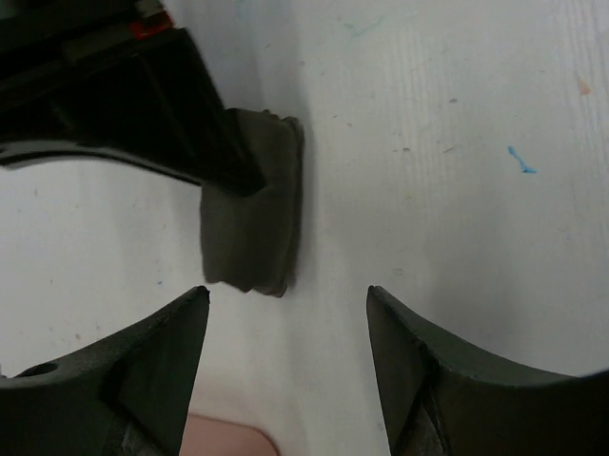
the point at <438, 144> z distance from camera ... 18.7 centimeters.
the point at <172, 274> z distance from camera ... 29.4 centimeters.
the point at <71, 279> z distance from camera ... 37.2 centimeters.
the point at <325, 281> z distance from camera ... 22.5 centimeters.
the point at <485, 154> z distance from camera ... 17.6 centimeters.
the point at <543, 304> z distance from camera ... 16.8 centimeters.
